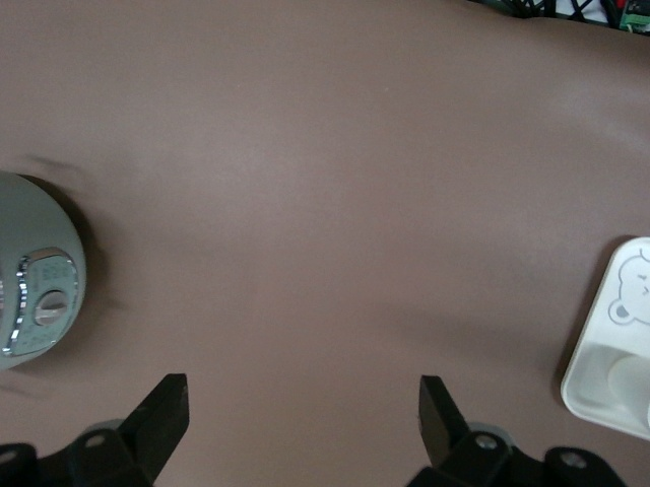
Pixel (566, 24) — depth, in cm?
Approx. 43.5 cm
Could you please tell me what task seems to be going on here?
It isn't clear which task is under way, as the gripper is open above a mostly bare surface and holds nothing.
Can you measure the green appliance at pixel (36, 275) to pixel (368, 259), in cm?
Approx. 36.3 cm
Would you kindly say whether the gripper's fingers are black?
Yes, they are black.
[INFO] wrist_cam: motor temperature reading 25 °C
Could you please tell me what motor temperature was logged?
The logged motor temperature was 25 °C.
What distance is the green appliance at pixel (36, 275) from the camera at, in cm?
Approx. 41.1 cm
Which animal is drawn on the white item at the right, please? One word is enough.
Bear
